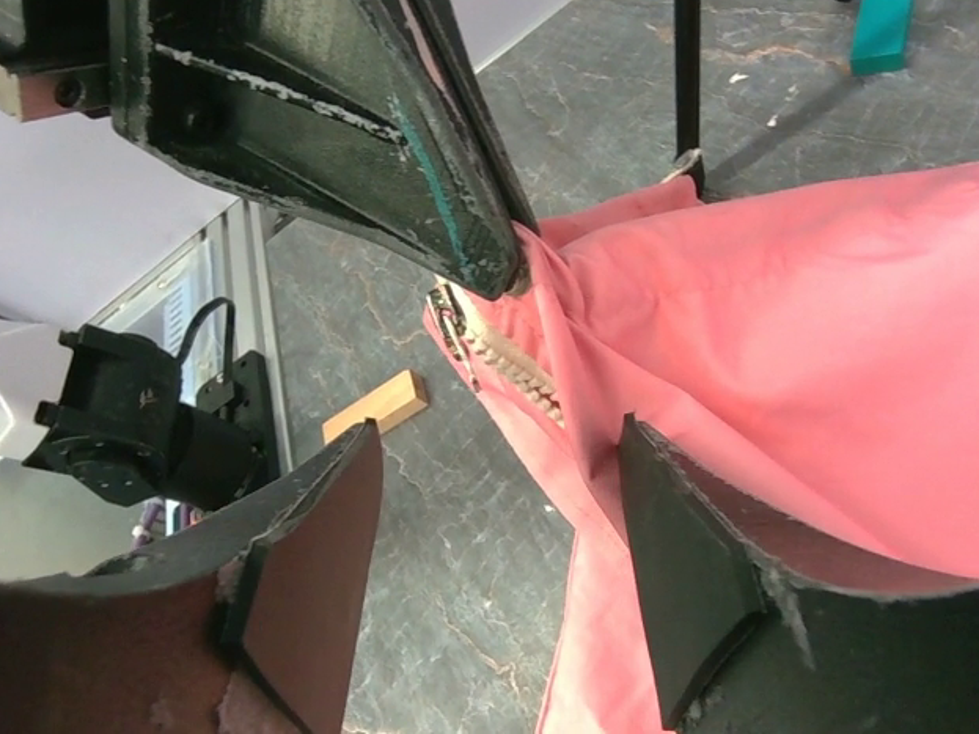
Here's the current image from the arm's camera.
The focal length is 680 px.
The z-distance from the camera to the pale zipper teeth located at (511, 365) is 15.8 centimeters.
